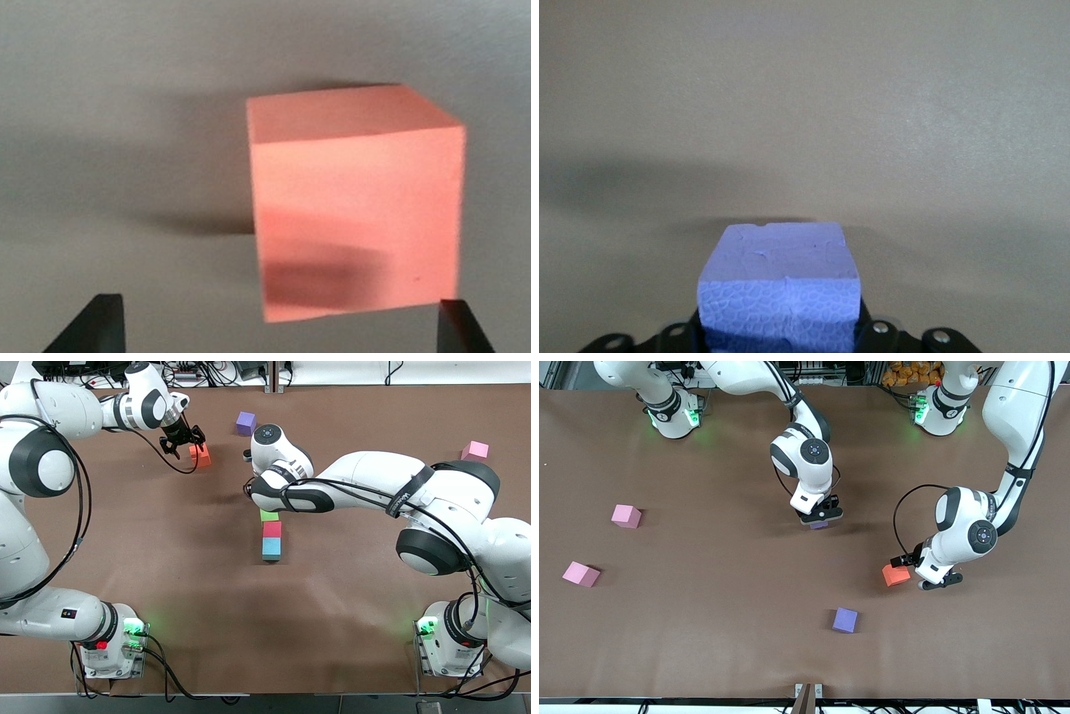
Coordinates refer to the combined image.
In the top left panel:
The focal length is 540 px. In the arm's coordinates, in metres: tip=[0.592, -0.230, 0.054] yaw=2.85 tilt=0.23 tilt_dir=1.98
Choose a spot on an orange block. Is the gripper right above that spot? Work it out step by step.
Orange block: pixel (356, 202)
Going straight down, the gripper lands at: (280, 321)
Offset right in the picture ≈ 0.024 m
Offset up in the picture ≈ 0.039 m
Picture right, in the arm's axes = (cos(yaw), sin(yaw)) = (cos(2.85), sin(2.85)) = (-0.958, 0.287)
Picture up, in the arm's axes = (-sin(yaw), cos(yaw)) = (-0.287, -0.958)
Move = offset right · picture right + offset up · picture up = 0.024 · (-0.958, 0.287) + 0.039 · (-0.287, -0.958) = (-0.034, -0.030) m
Goal = tip + move = (0.592, -0.230) + (-0.034, -0.030) = (0.558, -0.260) m
Length of the move = √((-0.034)² + (-0.030)²) = 0.045 m
Lined up (within 0.02 m)? 0.045 ≥ 0.02, so no
